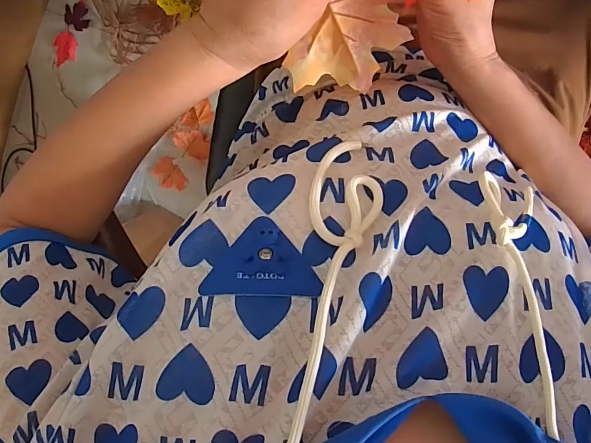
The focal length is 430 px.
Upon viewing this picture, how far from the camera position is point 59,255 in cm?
26.2

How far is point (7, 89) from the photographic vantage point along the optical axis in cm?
102.1

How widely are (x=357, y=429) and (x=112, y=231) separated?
0.919 ft

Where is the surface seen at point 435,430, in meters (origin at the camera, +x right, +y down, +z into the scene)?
(0.062, 0.096, 0.168)

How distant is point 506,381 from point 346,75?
0.731 ft

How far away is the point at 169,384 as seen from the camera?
0.173 m

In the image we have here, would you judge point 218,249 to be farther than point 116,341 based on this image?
Yes

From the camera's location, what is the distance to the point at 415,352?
18.1 cm

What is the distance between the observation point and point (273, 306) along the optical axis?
0.197 meters

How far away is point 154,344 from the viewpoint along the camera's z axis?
0.190 m

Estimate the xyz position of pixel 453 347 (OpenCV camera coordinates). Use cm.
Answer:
(7.4, 6.1, 18.4)

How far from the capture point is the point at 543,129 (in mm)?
282

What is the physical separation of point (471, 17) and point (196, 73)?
186 millimetres

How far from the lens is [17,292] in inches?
8.46

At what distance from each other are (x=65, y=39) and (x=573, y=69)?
3.932 ft

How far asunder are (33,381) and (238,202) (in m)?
0.151

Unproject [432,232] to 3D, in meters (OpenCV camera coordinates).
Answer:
(0.073, 0.007, 0.220)

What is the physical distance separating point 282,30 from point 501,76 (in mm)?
162

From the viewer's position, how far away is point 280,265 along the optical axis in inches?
8.08
